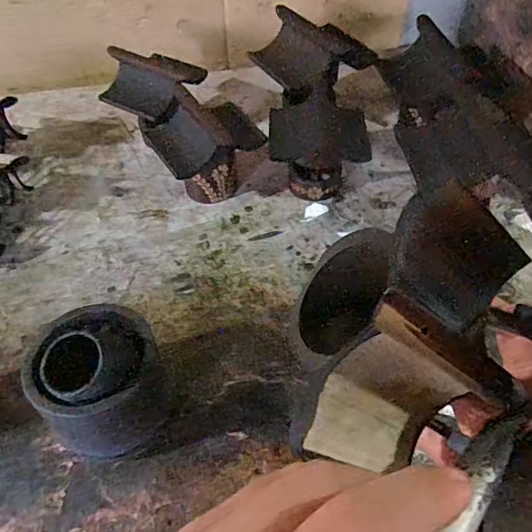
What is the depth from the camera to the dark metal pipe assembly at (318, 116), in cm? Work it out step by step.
Edges: (314, 24), (306, 200)
Actual size across the view ≈ 24.8 cm
Size in the image = √((314 − 306)² + (200 − 24)²) = 176 px
Focal length ≈ 470 px
Distance from the camera = focal length × actual size / size in the image = 470 × 24.8 / 176 = 66.2 cm
